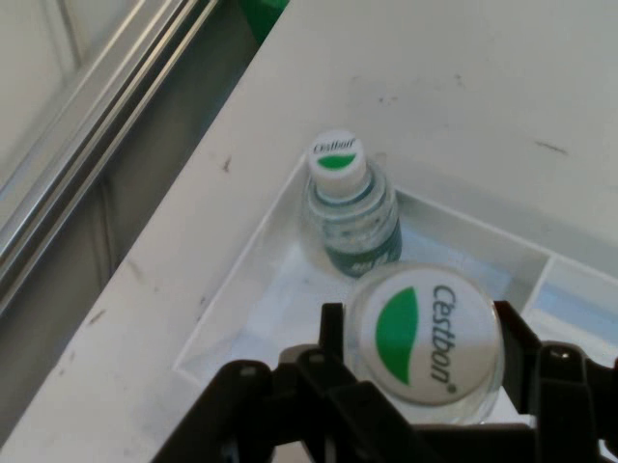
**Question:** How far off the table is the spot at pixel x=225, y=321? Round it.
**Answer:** Roughly 0.04 m

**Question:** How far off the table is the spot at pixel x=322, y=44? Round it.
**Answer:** Roughly 0.00 m

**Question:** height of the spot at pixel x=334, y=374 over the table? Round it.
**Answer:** Roughly 0.34 m

